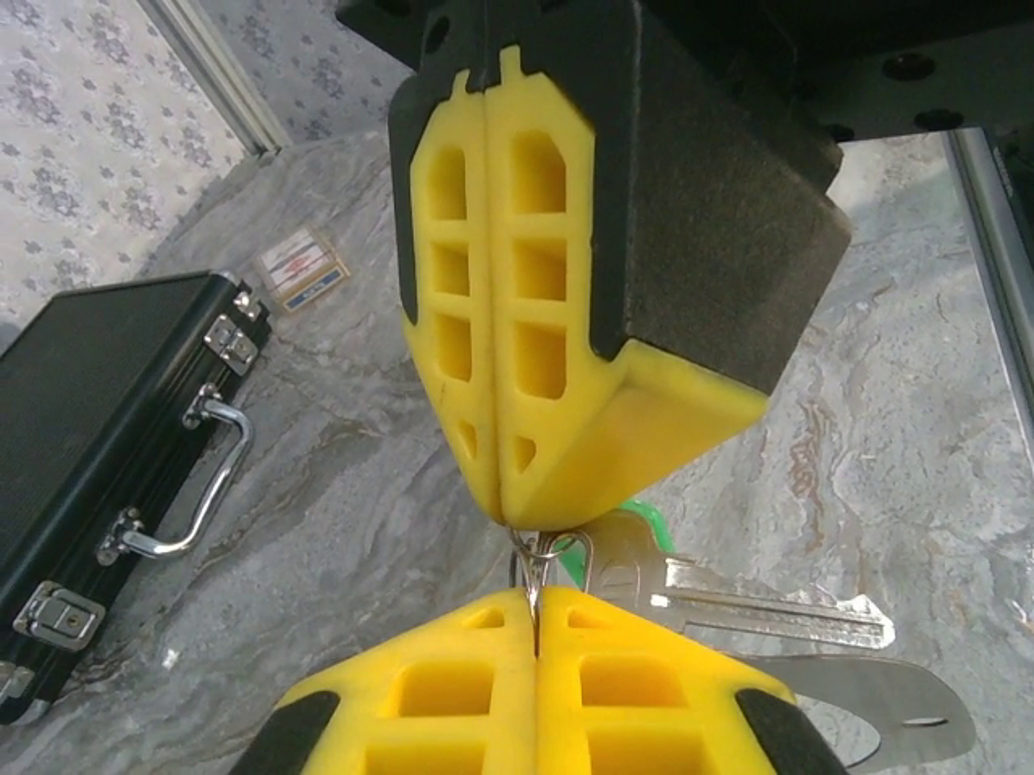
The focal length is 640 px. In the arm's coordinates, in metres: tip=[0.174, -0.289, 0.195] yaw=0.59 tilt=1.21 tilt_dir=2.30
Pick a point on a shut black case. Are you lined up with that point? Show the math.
Shut black case: at (96, 420)
Spot straight below the gripper: below the image
Gap right in the image ≈ -0.320 m
Gap up in the image ≈ 0.205 m
Image right, in the arm's axes = (cos(yaw), sin(yaw)) = (cos(0.59), sin(0.59)) = (0.831, 0.556)
Image up, in the arm's axes = (-sin(yaw), cos(yaw)) = (-0.556, 0.831)
Move = gap right × image right + gap up × image up = -0.320 × (0.831, 0.556) + 0.205 × (-0.556, 0.831) = (-0.380, -0.008) m
New position = tip + move = (0.174, -0.289) + (-0.380, -0.008) = (-0.206, -0.297) m
Distance to move = √((-0.380)² + (-0.008)²) = 0.380 m
Lined up (within 0.02 m)? 0.380 ≥ 0.02, so no
